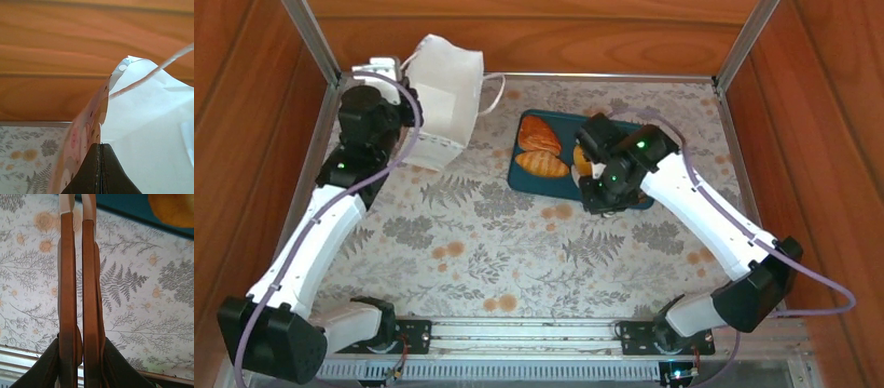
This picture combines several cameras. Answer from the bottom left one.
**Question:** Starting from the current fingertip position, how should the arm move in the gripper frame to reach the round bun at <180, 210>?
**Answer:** 12.0 cm right / 7.5 cm up / 14.0 cm forward

